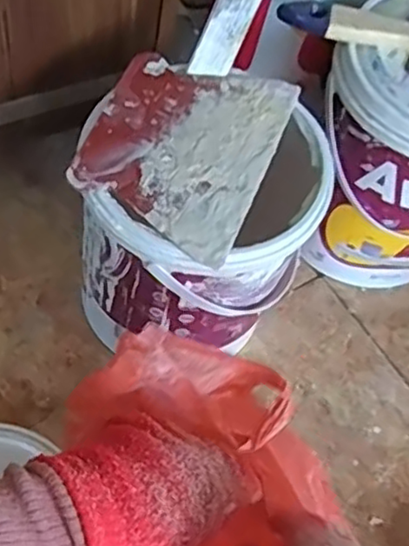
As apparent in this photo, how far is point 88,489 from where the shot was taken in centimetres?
28.3

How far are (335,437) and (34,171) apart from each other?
0.40 meters

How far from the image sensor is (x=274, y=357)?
625 millimetres

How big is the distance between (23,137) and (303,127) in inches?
11.45

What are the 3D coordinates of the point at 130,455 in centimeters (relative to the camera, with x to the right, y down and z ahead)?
(-3.8, 9.3, 31.8)

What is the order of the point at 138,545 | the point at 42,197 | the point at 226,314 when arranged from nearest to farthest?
the point at 138,545, the point at 226,314, the point at 42,197

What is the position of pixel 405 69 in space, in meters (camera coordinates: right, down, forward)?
(0.150, -0.151, 0.560)

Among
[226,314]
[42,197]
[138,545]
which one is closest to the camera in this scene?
[138,545]

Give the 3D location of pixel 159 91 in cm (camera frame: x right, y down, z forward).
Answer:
(-3.7, -13.1, 50.8)

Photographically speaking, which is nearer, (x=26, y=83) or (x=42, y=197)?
(x=26, y=83)

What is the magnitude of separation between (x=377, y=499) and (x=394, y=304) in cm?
20.3

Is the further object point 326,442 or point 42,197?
point 42,197

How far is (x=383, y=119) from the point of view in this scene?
0.54 meters

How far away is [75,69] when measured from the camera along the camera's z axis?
23.42 inches

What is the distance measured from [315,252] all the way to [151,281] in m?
0.24

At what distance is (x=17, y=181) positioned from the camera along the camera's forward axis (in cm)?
67.0

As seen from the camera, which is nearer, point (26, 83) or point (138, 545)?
point (138, 545)

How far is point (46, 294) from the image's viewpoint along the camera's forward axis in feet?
2.03

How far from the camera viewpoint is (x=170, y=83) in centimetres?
51.3

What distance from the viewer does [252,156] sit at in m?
0.49

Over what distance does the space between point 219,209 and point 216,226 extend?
0.01m

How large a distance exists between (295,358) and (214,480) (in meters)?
0.31

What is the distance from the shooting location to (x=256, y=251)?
0.45 m
